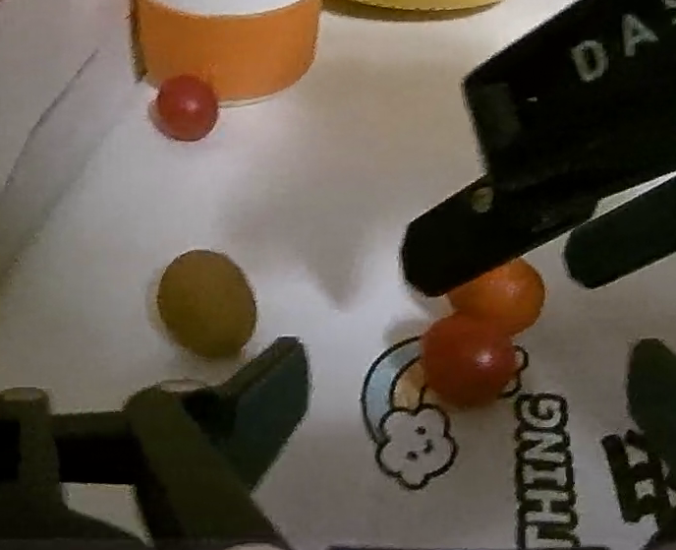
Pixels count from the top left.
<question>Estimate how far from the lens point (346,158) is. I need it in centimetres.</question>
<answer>Maybe 28 cm.</answer>
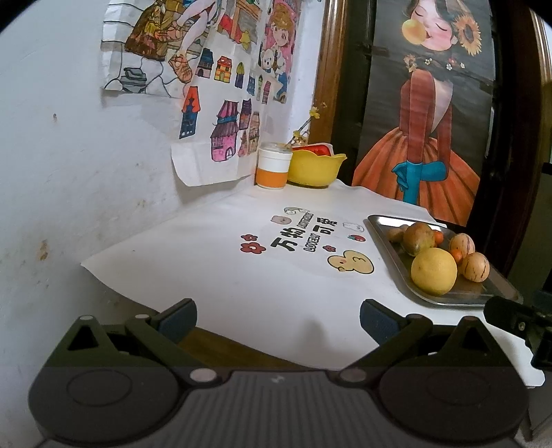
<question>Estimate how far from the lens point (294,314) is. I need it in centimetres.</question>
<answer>Maybe 21 cm.</answer>
